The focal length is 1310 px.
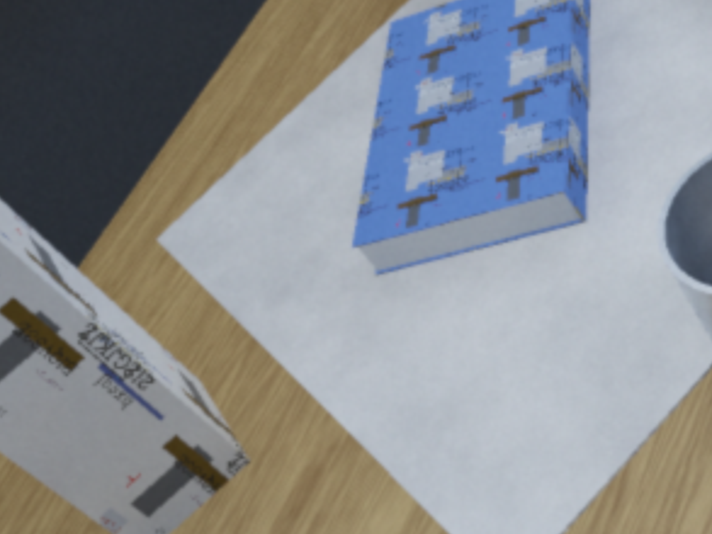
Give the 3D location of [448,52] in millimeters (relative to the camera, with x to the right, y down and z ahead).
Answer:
(54, -126, 761)

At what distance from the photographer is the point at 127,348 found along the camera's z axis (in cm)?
62.9

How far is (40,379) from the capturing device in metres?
0.606

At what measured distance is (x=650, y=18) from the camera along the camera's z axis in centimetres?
72.8

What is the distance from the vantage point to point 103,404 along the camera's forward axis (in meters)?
0.628

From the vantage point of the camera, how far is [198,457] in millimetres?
670

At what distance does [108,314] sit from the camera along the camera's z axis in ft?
2.145

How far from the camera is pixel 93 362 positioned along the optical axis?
0.615m

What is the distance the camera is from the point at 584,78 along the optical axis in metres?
0.716

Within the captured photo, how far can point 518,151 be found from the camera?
0.678 m
